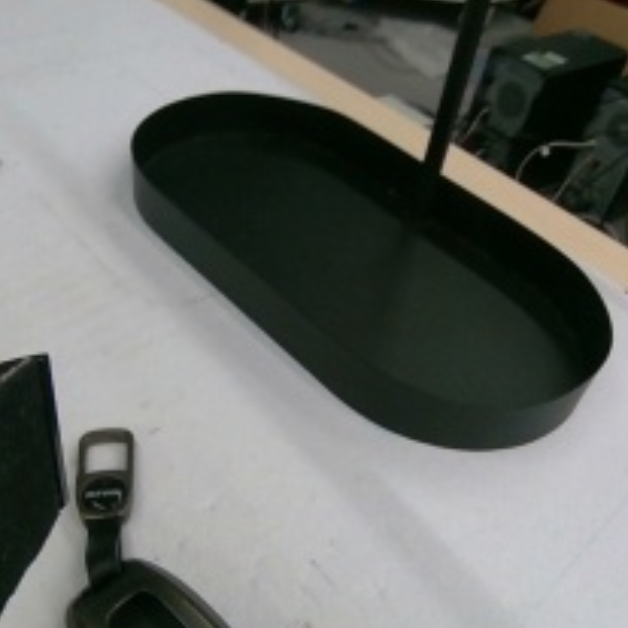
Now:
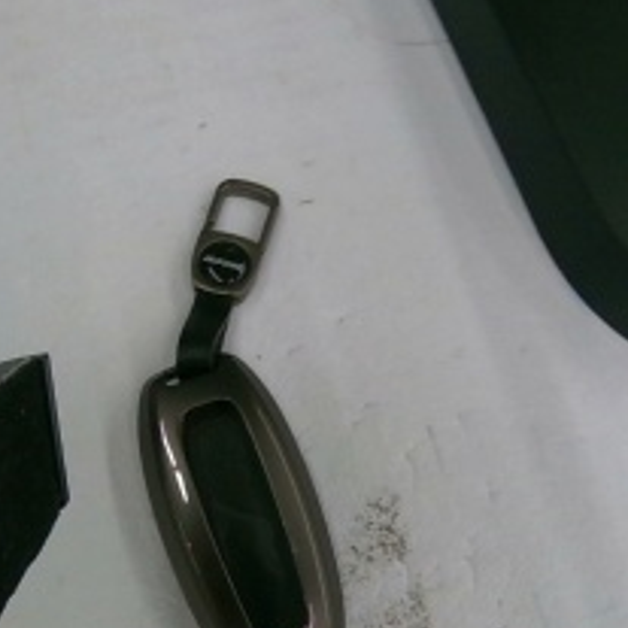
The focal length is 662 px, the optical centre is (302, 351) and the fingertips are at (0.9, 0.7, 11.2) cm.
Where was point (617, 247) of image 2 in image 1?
[389, 380]
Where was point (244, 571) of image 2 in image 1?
out of view
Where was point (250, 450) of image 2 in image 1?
out of view
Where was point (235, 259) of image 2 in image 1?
[111, 487]
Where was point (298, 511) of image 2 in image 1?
out of view
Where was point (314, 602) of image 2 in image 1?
out of view
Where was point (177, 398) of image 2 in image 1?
[99, 605]
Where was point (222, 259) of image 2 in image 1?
[101, 490]
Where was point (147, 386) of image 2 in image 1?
[68, 611]
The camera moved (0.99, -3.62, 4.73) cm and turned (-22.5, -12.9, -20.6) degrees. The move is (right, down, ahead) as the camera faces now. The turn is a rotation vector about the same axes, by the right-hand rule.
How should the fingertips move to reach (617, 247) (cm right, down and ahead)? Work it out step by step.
Match in image 1: (389, 380)
Lens distortion: small
Without the rotation = (389, 380) rotated by (22.5, 12.9, 20.6) degrees = (588, 172)
Shift in y = 172 − 247 = -75 px
Pixels from centre = 172 − 351 = -179 px
Depth = (focal length × move down − pixels from centre × move ahead) / shift = (662 × (-3.62) − (-179) × 4.73) / (-75) = (-2396.44 − (-846.67)) / (-75) = -1549.77 / (-75) = 20.7 cm
Right of the camera = (x − centre x) × depth / focal length = (617 − 302) × 20.7 / 662 = 9.8 cm
Down from the camera = (y − centre y) × depth / focal length = (247 − 351) × 20.7 / 662 = -3.3 cm
From the fingertips = (right, down, depth) − fingertips = (9.8, -3.3, 20.7) − (0.9, 0.7, 11.2) = (8.9, -4.0, 9.5) cm
Between the fingers? no
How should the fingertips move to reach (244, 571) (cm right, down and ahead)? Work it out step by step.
Match in image 1: out of view, so can't triangulate
Depth ≈ 16.4 cm
Right of the camera = (x − centre x) × depth / focal length = (244 − 302) × 16.4 / 662 = -1.4 cm
Down from the camera = (y − centre y) × depth / focal length = (571 − 351) × 16.4 / 662 = 5.5 cm
From the fingertips = (right, down, depth) − fingertips = (-1.4, 5.5, 16.4) − (0.9, 0.7, 11.2) = (-2.3, 4.8, 5.2) cm
Between the fingers? no
